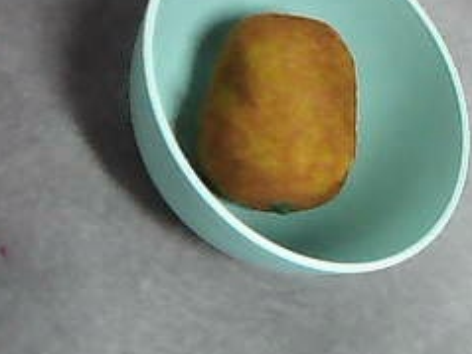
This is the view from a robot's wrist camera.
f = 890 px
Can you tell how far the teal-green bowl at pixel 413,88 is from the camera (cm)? 33.4 cm
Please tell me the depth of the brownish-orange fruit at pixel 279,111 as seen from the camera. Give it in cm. 29.0 cm
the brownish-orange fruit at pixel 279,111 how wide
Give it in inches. 2.1 in
